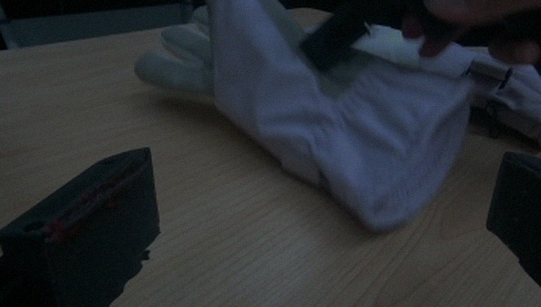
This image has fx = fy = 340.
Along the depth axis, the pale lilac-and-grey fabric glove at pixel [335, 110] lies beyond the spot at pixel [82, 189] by 13.4 cm.
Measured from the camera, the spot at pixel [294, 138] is 19.9 cm away.
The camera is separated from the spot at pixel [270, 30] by 21.1 cm.
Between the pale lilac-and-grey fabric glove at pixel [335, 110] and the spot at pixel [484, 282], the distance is 11.6 cm.
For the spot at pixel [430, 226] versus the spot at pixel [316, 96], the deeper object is the spot at pixel [316, 96].
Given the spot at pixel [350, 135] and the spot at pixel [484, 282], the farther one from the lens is the spot at pixel [350, 135].
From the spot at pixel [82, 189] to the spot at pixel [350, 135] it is 15.2 cm.
